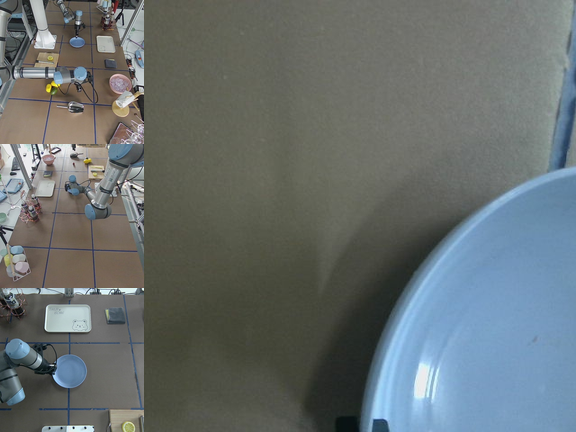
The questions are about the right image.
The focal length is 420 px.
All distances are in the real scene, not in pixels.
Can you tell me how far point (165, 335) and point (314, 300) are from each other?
0.171ft

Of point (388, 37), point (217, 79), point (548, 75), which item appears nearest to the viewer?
point (217, 79)

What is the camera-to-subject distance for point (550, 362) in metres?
0.194

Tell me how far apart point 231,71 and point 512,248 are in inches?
5.09

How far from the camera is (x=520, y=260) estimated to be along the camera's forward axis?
0.182 meters

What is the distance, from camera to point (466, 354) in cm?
17.9

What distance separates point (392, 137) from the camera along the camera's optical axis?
0.521ft

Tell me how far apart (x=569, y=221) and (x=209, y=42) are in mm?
157

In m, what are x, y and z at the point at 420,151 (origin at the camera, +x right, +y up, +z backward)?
(0.023, 0.025, -0.164)

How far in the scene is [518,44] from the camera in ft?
0.578

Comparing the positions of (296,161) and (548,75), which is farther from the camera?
(548,75)

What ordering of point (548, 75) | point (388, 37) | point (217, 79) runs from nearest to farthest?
point (217, 79), point (388, 37), point (548, 75)

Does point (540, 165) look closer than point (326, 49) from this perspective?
No

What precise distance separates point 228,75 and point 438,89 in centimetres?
7.9

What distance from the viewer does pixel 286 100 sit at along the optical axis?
0.466 feet

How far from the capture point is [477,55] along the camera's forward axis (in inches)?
6.66

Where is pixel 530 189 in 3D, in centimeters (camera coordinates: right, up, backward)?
(6.6, 1.0, -16.8)

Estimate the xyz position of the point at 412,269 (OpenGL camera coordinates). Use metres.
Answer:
(0.021, -0.021, -0.168)

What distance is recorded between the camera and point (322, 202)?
151 millimetres

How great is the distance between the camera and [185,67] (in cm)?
12.9

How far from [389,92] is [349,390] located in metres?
0.115

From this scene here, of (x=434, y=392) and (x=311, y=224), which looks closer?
(x=311, y=224)

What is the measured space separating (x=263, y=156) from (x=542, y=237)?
0.397 ft
